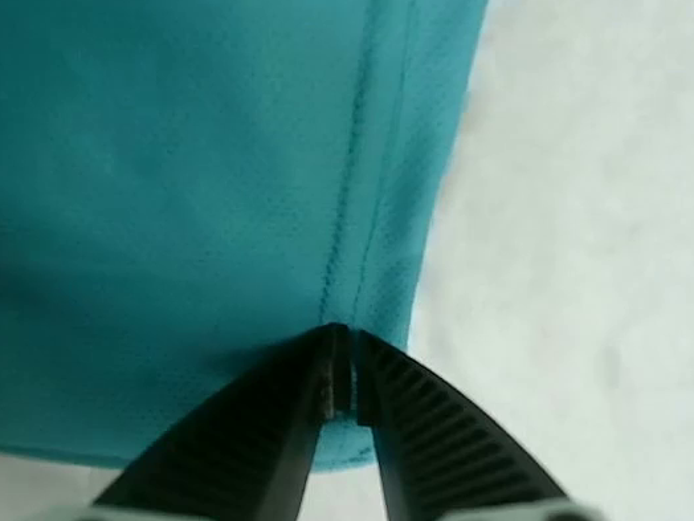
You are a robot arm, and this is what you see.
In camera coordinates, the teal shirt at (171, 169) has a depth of 121 mm.
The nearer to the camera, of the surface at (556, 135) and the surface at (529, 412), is the surface at (556, 135).
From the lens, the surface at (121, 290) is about 130 mm away.
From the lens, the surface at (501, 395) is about 134 mm away.
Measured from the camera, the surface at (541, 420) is 135 mm away.
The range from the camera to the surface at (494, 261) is 123 mm.
